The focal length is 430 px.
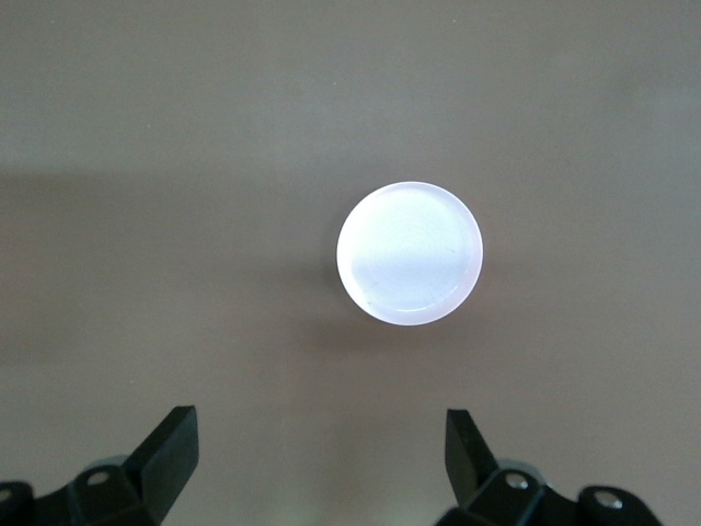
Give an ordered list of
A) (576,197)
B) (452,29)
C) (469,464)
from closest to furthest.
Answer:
(469,464) < (452,29) < (576,197)

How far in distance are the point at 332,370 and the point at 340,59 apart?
40.5 cm

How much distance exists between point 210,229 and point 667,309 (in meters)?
0.622

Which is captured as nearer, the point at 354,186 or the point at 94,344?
the point at 354,186

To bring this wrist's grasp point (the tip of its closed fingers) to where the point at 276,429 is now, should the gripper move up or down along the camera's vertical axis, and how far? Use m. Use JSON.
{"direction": "down", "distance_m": 0.175}

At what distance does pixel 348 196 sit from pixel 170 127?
0.242m

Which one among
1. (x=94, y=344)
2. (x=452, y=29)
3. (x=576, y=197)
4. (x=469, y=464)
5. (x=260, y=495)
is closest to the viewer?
(x=469, y=464)

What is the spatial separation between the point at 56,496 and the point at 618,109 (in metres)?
0.636

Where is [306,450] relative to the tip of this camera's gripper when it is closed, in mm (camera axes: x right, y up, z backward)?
(-57, -208, -445)

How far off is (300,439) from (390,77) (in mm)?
505

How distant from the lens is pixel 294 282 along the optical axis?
0.566m

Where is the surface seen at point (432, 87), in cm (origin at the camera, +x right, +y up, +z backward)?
(9.8, 22.0, -52.3)

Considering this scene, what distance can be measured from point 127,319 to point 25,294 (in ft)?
0.465

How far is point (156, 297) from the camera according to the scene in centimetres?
57.2

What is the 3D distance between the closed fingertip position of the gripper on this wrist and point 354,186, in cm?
41.3

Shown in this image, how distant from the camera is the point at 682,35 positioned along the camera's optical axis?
20.06 inches

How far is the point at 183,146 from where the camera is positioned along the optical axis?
0.537m

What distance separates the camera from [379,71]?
0.520 m

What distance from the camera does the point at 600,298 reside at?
0.567 m

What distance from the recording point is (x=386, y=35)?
0.513m

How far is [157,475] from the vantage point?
0.390ft

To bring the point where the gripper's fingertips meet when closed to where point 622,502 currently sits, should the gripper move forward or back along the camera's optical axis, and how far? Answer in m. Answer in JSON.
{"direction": "back", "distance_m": 0.070}

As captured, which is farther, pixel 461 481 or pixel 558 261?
pixel 558 261

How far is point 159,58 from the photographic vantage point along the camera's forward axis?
0.519 meters

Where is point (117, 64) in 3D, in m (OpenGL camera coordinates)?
(-0.292, 0.249, -0.521)

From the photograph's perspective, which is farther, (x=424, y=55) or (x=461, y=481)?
(x=424, y=55)

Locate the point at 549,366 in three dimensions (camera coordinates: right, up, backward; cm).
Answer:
(27.1, -14.1, -58.4)
